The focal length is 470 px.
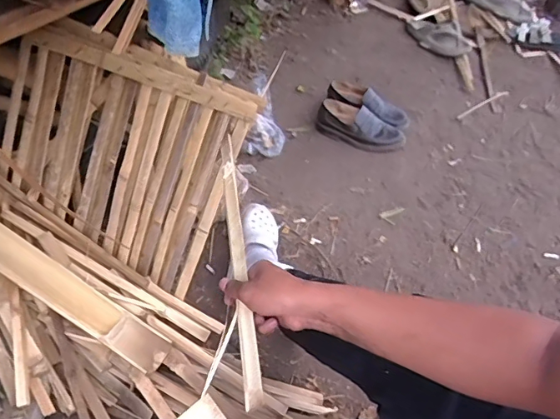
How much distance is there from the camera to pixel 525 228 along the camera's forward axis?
1.30m

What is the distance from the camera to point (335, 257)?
1.18m

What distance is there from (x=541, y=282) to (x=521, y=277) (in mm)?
49

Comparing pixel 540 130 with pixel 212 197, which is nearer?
pixel 212 197

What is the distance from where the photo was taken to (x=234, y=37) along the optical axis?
5.661 feet

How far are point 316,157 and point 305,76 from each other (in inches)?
15.14

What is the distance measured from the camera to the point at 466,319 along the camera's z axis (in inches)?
18.61

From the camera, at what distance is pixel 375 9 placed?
2021mm

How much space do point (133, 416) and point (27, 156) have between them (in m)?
0.60

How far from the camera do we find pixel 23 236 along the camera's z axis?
3.070ft

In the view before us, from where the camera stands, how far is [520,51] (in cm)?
192.4

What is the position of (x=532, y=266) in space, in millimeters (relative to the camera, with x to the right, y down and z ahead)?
(636, 150, 1221)

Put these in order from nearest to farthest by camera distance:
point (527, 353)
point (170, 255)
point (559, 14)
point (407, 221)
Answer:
1. point (527, 353)
2. point (170, 255)
3. point (407, 221)
4. point (559, 14)

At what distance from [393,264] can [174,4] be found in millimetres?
911

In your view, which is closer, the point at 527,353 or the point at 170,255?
the point at 527,353

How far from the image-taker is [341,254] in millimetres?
1185

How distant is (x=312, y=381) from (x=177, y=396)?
27.8 cm

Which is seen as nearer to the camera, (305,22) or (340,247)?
(340,247)

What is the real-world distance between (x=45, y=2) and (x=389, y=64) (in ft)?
4.39

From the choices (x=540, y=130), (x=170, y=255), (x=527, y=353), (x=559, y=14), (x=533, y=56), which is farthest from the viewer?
(x=559, y=14)

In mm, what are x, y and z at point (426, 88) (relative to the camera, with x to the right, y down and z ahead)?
(486, -393, 1685)

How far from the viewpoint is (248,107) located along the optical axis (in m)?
0.89

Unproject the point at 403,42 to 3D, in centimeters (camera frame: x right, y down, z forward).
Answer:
(43.5, -58.3, 182.3)
